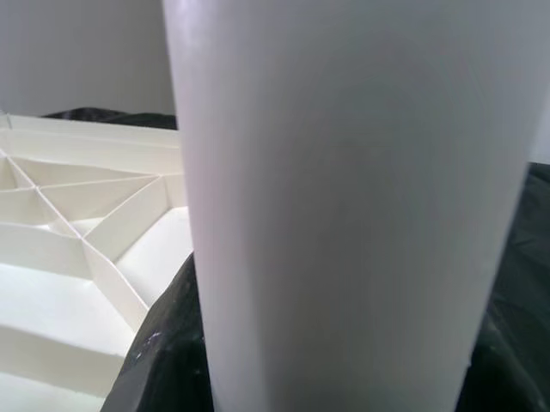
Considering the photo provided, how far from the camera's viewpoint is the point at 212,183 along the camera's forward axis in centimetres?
5.3

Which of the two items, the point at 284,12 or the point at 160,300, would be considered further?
the point at 160,300

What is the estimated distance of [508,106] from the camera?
1.72 inches

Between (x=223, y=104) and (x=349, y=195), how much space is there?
2.1 centimetres

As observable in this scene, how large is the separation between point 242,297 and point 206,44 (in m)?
0.037

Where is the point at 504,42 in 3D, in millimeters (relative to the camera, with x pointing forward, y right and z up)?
(40, 26, 18)

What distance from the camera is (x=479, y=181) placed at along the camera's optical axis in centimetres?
4.8

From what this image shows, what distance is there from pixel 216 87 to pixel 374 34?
0.071ft

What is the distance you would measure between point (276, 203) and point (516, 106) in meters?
0.033

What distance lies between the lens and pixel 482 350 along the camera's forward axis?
2.39 inches

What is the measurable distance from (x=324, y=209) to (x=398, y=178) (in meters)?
0.010

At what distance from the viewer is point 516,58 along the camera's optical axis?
0.135 feet

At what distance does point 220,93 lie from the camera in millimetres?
48

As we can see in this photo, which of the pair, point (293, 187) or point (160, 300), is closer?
point (293, 187)

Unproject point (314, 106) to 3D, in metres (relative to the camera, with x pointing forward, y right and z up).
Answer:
(0.042, 0.005, 0.012)

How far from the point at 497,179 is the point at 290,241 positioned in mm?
31

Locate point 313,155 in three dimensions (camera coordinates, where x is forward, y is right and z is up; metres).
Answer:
(0.044, 0.005, 0.006)

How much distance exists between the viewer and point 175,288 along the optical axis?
0.217 ft

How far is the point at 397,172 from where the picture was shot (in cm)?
4.5

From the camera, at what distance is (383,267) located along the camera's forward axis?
1.96 inches
